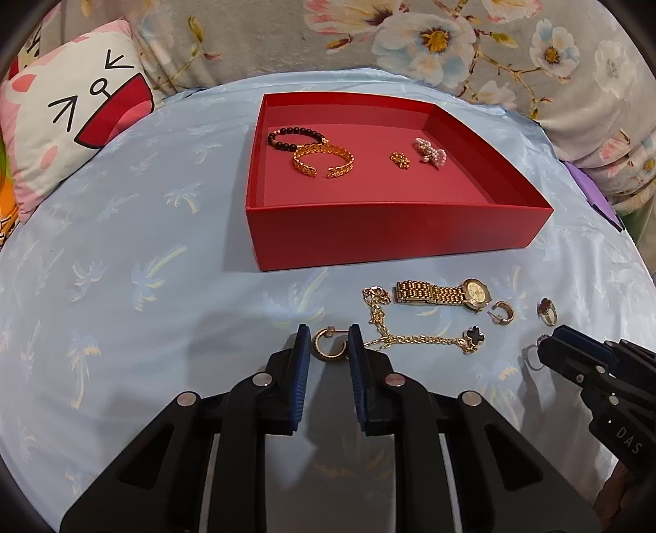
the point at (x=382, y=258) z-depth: 0.160 metres.
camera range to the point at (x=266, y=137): 0.258 metres.
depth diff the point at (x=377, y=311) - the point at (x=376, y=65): -0.254 metres.
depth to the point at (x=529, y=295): 0.154 metres.
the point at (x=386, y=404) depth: 0.070 metres.
